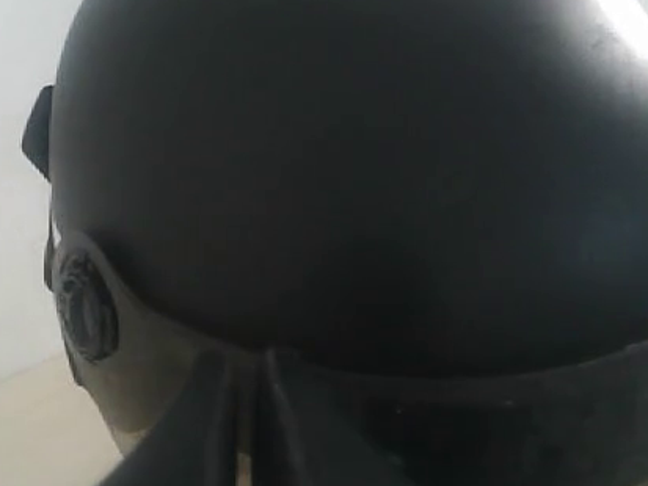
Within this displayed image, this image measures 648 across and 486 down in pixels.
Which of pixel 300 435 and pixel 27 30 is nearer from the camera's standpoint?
pixel 300 435

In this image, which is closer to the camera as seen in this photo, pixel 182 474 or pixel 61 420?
pixel 182 474

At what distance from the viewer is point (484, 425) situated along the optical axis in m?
0.121

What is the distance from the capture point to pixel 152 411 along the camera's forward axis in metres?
0.137

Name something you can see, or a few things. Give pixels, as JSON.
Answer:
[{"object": "rounded matte black open-face helmet", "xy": [380, 124]}, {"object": "round pivot knob", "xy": [85, 301]}]

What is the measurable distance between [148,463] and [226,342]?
0.051 meters

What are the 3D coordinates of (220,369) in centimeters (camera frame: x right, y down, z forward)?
(-1.4, 1.7, 10.6)

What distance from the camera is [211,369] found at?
106mm

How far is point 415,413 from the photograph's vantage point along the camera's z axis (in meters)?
0.119

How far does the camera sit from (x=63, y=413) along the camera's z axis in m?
0.591

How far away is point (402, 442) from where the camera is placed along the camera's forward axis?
0.394 ft

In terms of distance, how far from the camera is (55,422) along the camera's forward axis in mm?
581

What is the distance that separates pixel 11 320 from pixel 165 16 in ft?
1.761

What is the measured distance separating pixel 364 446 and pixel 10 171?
0.549m

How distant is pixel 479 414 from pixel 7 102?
1.711 ft

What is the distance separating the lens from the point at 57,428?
573 mm

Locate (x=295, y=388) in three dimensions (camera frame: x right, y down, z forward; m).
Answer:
(-0.004, 0.019, 0.102)
